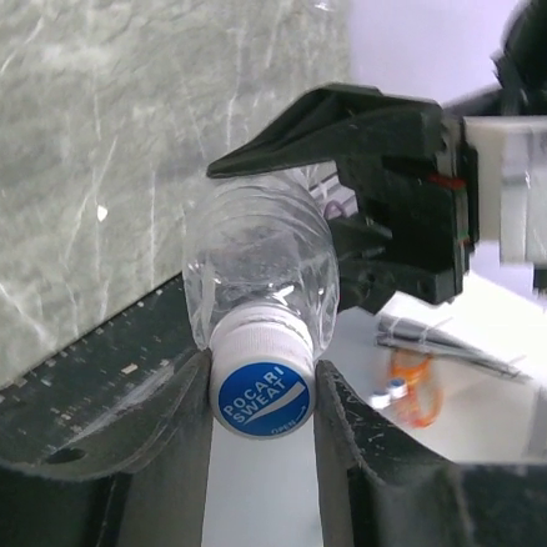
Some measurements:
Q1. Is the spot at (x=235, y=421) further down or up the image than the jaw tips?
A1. down

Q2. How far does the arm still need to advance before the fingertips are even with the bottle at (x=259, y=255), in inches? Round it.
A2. 2 inches

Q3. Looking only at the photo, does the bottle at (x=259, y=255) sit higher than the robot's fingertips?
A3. yes

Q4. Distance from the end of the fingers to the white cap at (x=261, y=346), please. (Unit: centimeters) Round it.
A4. 2 centimeters

